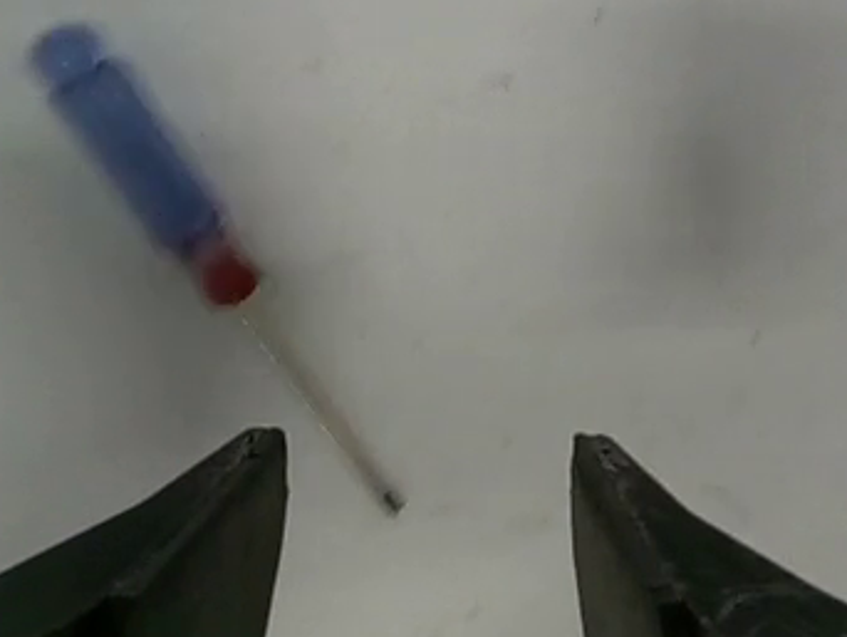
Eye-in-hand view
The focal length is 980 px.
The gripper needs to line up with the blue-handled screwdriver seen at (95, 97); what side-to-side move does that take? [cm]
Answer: Left: 7.5 centimeters.
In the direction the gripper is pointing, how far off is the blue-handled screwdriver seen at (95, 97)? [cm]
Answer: Approx. 9.3 centimeters.
